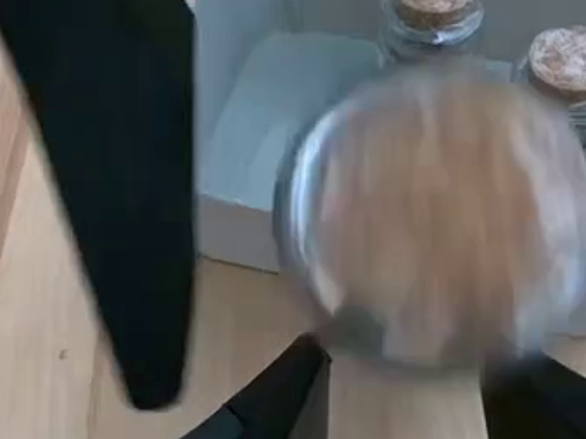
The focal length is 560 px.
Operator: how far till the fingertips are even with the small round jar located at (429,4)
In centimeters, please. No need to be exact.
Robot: 11cm
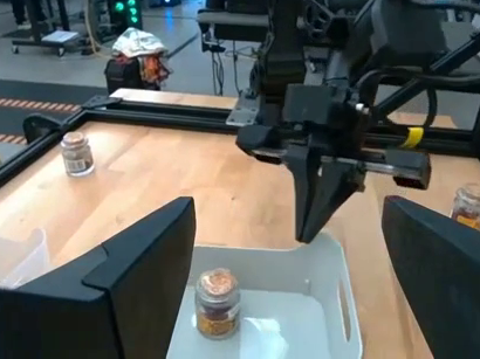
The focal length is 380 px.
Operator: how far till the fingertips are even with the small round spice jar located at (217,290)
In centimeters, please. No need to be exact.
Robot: 17cm
